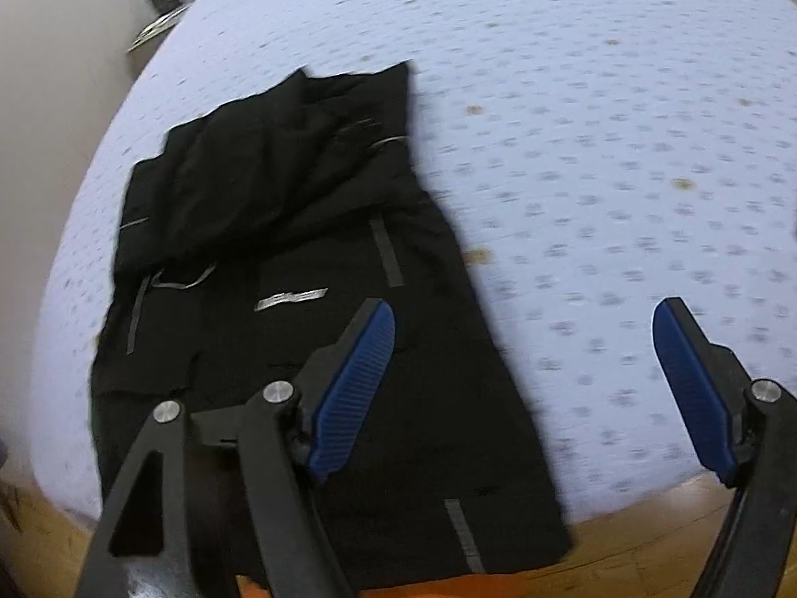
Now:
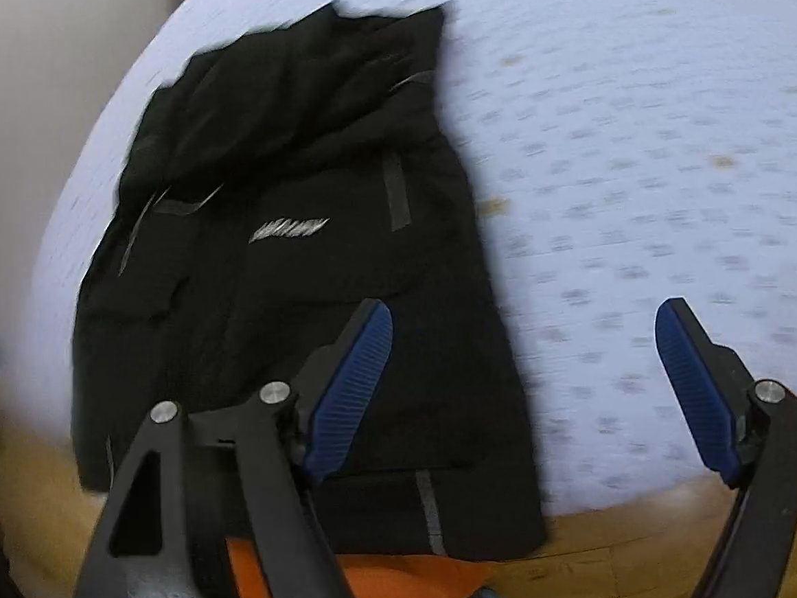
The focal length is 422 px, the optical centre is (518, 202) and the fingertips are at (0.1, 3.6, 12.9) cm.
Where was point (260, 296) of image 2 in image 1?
[275, 364]
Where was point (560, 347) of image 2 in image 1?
[556, 374]
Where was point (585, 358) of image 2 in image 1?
[580, 381]
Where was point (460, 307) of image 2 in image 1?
[462, 352]
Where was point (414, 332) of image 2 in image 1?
[424, 379]
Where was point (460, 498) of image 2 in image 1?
[488, 519]
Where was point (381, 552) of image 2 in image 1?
[429, 579]
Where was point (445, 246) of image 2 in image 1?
[438, 299]
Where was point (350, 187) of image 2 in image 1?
[342, 254]
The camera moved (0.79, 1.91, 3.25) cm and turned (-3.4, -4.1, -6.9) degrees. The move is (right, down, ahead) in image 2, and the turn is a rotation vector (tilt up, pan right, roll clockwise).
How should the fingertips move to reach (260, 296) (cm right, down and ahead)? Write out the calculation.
Match in image 1: (275, 364)
Lens distortion: too large to triangulate
Depth by eye ≈ 28.9 cm
Right of the camera ≈ -20.9 cm
Down from the camera ≈ 7.6 cm
From the fingertips = (right, down, depth) - fingertips = (-20.9, 7.6, 28.9) - (0.1, 3.6, 12.9) = (-21.0, 4.0, 16.0) cm
Between the fingers? no
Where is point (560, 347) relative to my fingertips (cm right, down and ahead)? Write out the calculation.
Match in image 1: (556, 374)
Lens distortion: small
Without the rotation = (556, 374) rotated by (3.4, 4.1, 6.9) degrees = (566, 352)
Disparity in x = 566 - 560 = 6 px, too small to triangulate
Depth by eye ≈ 30.2 cm
Right of the camera ≈ 3.1 cm
Down from the camera ≈ 10.8 cm
From the fingertips = (right, down, depth) - fingertips = (3.1, 10.8, 30.2) - (0.1, 3.6, 12.9) = (3.0, 7.2, 17.3) cm
Between the fingers? no
